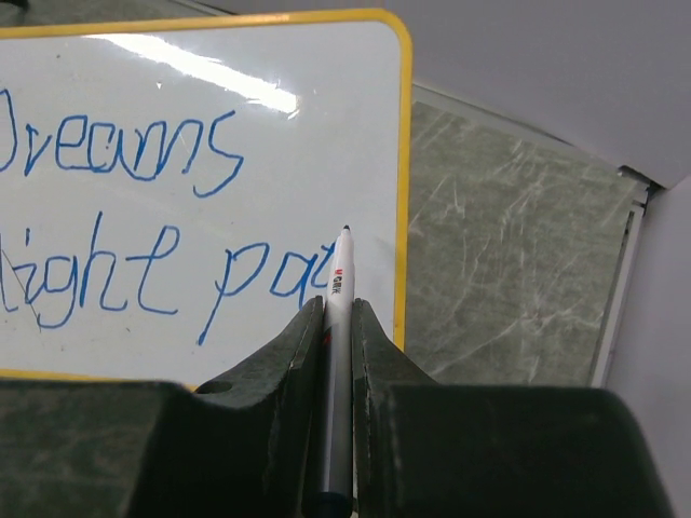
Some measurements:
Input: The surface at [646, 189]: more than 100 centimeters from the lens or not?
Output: No.
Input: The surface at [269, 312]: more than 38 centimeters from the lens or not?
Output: No.
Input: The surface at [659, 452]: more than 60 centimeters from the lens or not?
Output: No.
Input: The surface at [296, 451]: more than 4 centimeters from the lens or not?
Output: Yes.
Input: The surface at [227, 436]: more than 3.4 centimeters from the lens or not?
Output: Yes.
